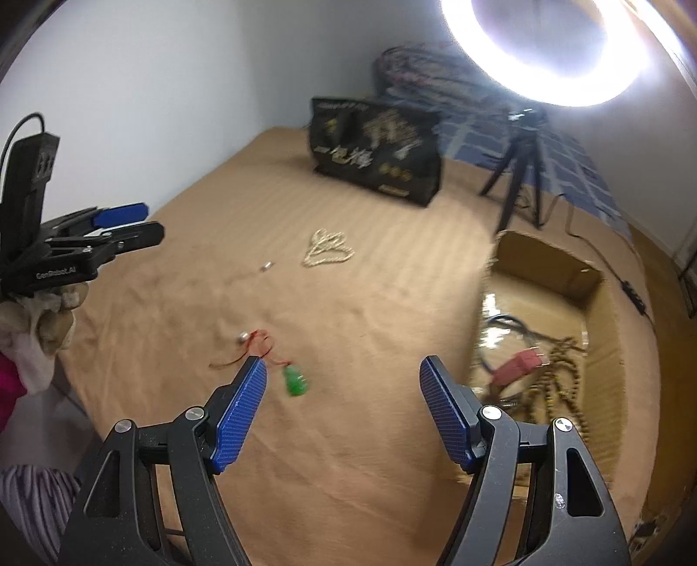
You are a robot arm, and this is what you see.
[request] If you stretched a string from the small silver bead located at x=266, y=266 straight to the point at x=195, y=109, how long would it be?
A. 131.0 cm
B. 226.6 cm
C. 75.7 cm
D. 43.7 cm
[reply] D.
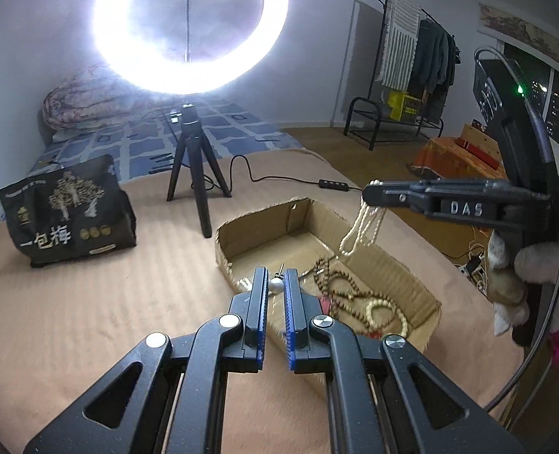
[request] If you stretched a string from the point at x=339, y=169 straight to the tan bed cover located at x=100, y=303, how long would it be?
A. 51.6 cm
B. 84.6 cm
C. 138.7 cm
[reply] C.
